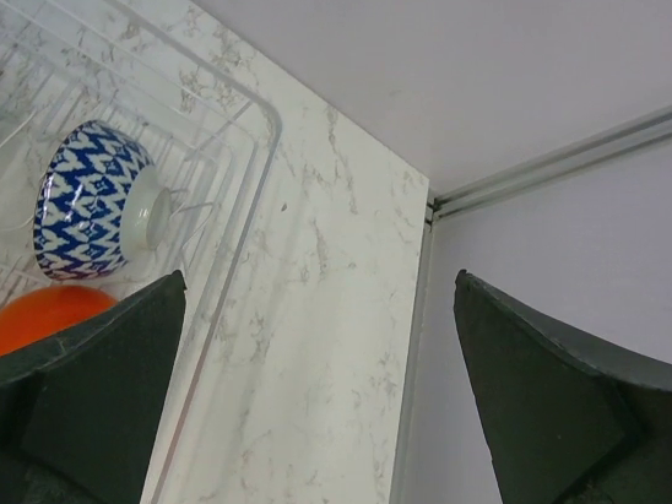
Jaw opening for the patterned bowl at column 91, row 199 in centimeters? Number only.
8.1
